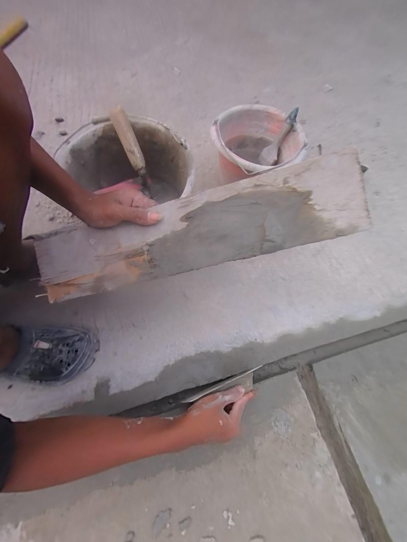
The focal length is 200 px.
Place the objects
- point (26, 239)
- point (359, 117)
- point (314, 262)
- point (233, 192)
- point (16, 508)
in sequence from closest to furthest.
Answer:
point (233, 192), point (16, 508), point (26, 239), point (314, 262), point (359, 117)

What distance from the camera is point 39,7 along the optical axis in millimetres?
1091

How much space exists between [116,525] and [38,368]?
0.30 m

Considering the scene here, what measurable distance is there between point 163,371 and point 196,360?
0.07 m

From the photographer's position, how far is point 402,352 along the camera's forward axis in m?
0.47

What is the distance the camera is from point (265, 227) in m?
0.29

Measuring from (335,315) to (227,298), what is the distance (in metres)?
0.28

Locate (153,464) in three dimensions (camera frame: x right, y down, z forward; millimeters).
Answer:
(-92, 356, 367)

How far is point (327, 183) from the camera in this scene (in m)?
0.29

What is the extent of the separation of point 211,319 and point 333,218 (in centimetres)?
32.4

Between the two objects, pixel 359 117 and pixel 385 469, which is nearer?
pixel 385 469

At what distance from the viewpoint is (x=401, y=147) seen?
0.81 metres

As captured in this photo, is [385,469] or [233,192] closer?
[233,192]

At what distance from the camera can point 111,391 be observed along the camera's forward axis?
1.380ft

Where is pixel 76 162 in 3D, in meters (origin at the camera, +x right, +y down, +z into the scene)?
(-0.278, -0.237, 0.453)

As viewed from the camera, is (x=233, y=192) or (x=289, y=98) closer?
(x=233, y=192)

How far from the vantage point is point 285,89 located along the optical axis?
3.101ft

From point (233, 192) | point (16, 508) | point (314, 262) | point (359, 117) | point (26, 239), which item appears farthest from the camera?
point (359, 117)

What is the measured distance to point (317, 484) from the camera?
1.172 feet

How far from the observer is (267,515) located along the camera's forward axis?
0.34m

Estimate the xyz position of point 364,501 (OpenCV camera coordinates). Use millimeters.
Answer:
(299, 429, 367)

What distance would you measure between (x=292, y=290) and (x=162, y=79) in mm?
1019

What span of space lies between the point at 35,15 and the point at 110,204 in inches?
63.86
